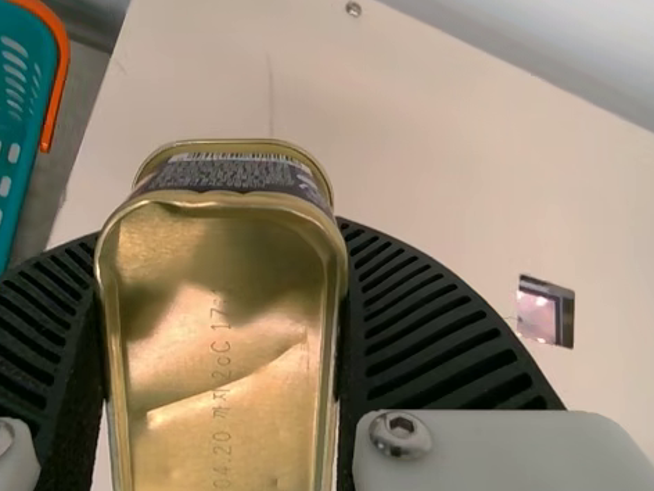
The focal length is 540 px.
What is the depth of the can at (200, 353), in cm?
10.7
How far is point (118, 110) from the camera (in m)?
0.363
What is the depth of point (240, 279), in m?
0.102
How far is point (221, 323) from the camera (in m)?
0.104
